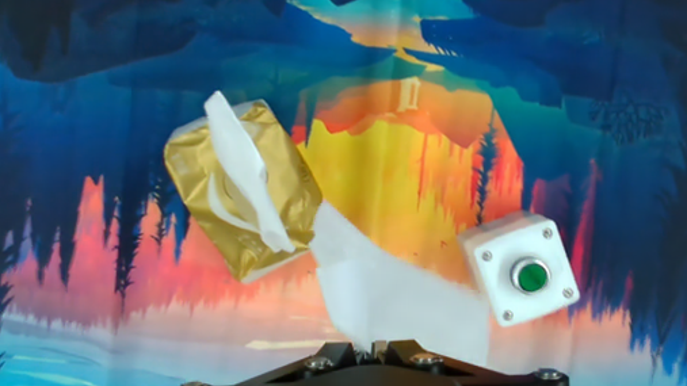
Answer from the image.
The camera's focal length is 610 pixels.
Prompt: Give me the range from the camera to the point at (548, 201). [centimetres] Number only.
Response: 55.1

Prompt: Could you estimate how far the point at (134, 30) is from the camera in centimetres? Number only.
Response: 52.8

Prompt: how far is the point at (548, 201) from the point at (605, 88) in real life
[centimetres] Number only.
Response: 11.3

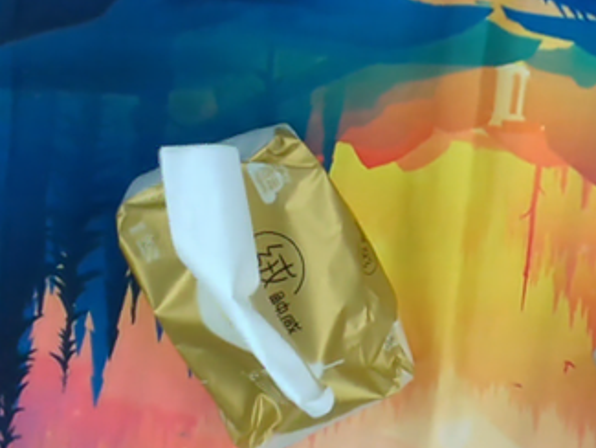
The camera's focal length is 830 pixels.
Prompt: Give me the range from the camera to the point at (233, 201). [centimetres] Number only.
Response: 32.9

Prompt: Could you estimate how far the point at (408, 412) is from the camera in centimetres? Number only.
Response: 41.1

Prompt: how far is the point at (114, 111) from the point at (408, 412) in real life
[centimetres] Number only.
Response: 20.5

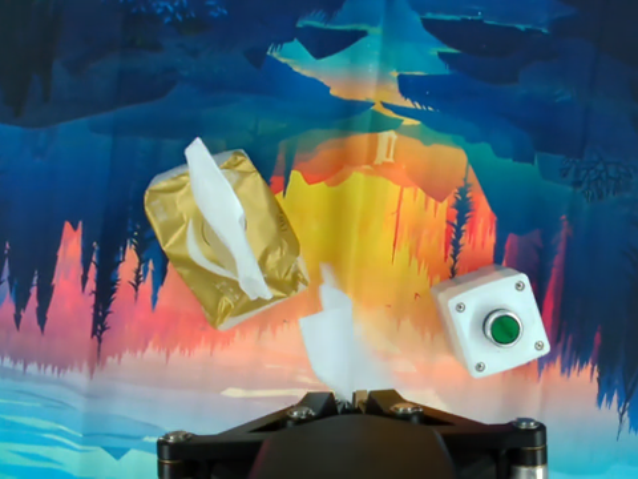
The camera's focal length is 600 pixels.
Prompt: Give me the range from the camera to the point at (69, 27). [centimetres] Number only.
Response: 52.5

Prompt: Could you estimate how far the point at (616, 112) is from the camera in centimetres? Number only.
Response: 54.3

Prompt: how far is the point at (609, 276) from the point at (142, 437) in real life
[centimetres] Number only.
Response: 45.7

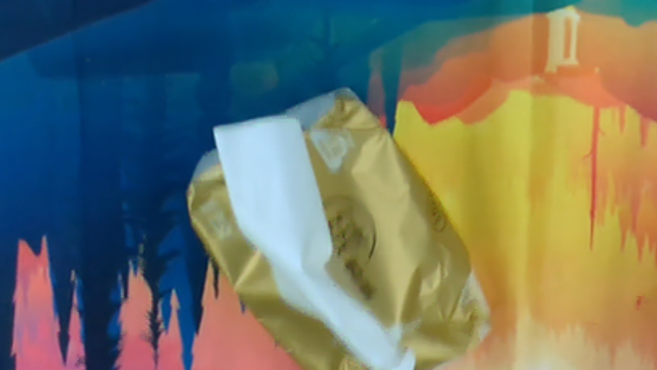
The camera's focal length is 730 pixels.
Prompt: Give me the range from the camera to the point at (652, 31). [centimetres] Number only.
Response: 35.3

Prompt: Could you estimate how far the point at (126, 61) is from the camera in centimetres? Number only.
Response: 36.8

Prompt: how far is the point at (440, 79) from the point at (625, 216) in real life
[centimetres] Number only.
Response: 11.8

